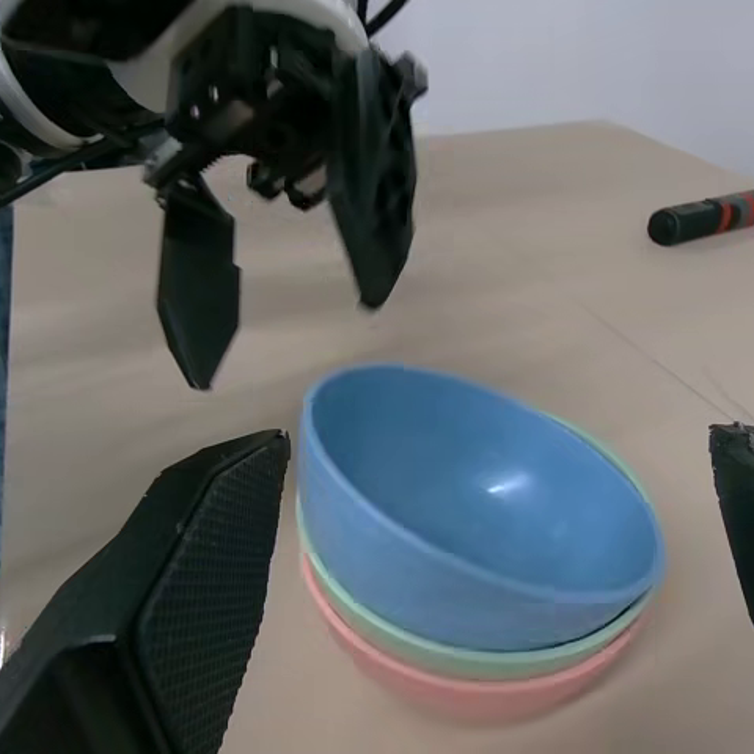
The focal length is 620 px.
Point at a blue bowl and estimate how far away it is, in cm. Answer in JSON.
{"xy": [473, 522], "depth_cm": 26.4}
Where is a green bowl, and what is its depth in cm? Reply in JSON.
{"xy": [439, 658], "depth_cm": 18.3}
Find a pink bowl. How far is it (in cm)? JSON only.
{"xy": [462, 699], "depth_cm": 20.0}
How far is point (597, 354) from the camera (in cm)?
42.6
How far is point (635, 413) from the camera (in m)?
0.376
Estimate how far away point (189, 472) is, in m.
0.076
